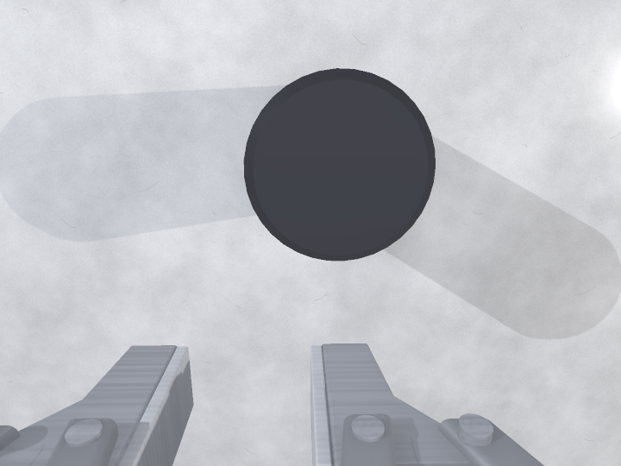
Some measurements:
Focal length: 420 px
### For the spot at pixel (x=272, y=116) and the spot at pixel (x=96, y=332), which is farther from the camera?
The spot at pixel (x=96, y=332).

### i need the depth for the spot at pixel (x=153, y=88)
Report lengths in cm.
~25.1 cm.

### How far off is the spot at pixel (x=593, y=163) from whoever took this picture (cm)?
~27.0 cm.

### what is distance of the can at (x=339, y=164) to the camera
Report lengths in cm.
~15.7 cm.

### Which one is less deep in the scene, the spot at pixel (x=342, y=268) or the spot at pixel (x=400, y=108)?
The spot at pixel (x=400, y=108).

